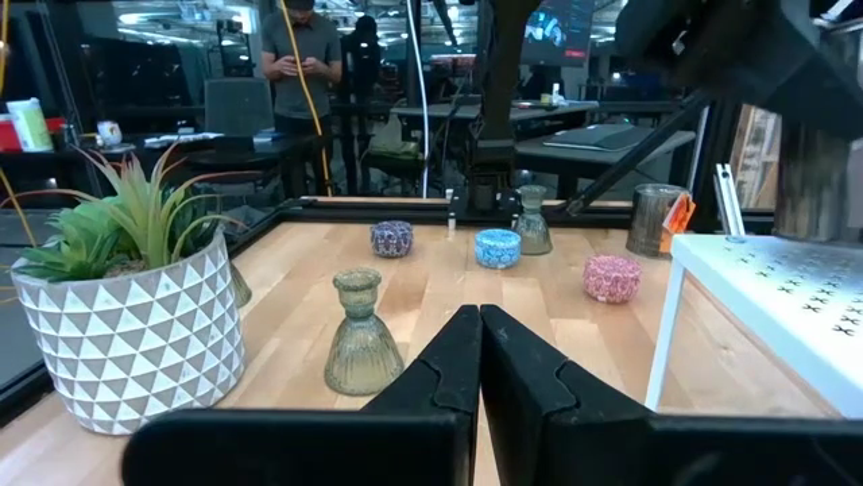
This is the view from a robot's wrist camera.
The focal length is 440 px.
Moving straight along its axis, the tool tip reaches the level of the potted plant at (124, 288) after 0.158 meters.
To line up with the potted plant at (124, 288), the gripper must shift left.
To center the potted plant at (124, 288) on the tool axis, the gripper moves 0.213 meters to the left and 0.065 meters down.
